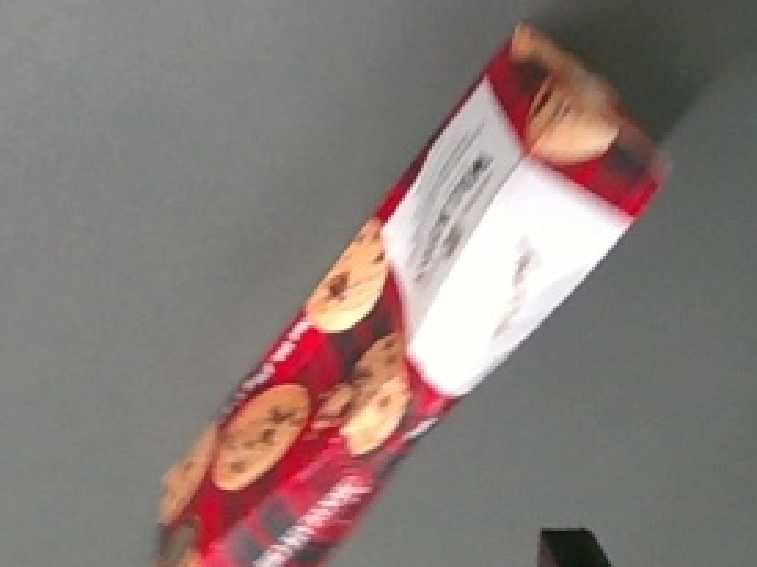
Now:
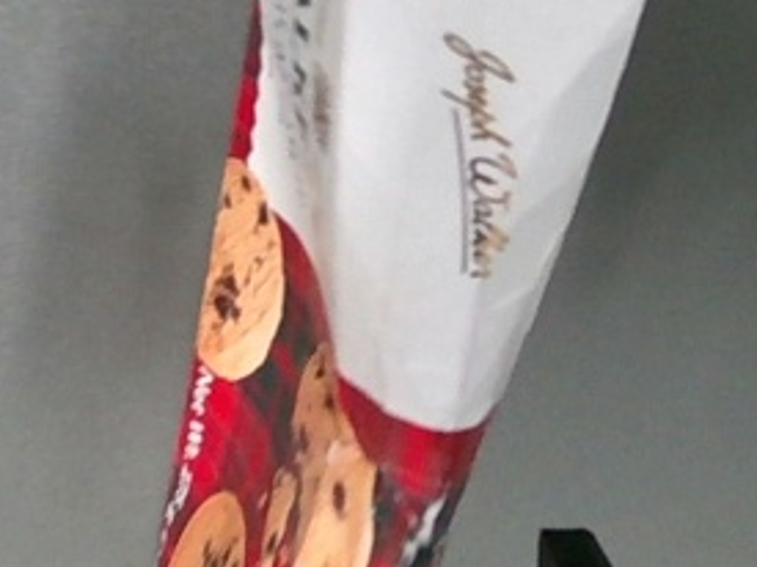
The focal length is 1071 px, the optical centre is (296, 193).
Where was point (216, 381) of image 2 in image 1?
[311, 327]
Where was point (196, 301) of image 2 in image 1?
[315, 278]
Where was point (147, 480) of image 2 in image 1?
[237, 362]
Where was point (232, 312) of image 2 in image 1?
[339, 296]
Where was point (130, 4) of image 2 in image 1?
[353, 118]
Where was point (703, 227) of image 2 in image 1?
[592, 350]
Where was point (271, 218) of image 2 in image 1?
[385, 261]
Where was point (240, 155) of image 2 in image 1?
[380, 220]
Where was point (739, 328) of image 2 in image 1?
[588, 412]
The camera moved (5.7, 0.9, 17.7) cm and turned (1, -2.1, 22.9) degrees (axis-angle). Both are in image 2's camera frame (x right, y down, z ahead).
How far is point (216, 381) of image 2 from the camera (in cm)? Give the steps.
Same point in image 1: (311, 327)
Lens distortion: small
Without the rotation = (311, 327) rotated by (-1, 2.1, -22.9) degrees = (404, 322)
Shift in x = 404 - 216 = 188 px
Pixels from centre = 404 - 296 = 108 px
Depth = (focal length * move right - pixels from centre * move ahead) / shift = (1071 * 5.7 - 108 * 17.7) / 188 = (6104.7 - 1911.6) / 188 = 4193.1 / 188 = 22.3 cm
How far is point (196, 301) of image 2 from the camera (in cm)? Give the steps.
Same point in image 1: (315, 278)
Lens distortion: small
Without the rotation = (315, 278) rotated by (-1, 2.1, -22.9) degrees = (389, 275)
Shift in x = 389 - 196 = 193 px
Pixels from centre = 389 - 296 = 93 px
Depth = (focal length * move right - pixels from centre * move ahead) / shift = (1071 * 5.7 - 93 * 17.7) / 193 = (6104.7 - 1646.1) / 193 = 4458.6 / 193 = 23.1 cm
